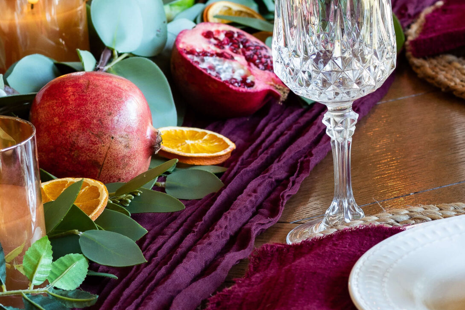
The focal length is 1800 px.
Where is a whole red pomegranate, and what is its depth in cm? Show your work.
Location: (93, 127)
Edge pixels: (31, 108), (156, 146)
Apparent span = √((156 - 31)² + (146 - 108)²) = 131 px
Real span ≈ 8.2 cm
Distance from the camera = focal length · real span / apparent span = 1800 · 8.2 / 131 = 112.7 cm
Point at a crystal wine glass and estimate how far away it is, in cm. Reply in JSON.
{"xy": [334, 39], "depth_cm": 108.1}
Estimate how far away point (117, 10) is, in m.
1.25
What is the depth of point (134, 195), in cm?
112.9
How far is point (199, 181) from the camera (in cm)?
116.5
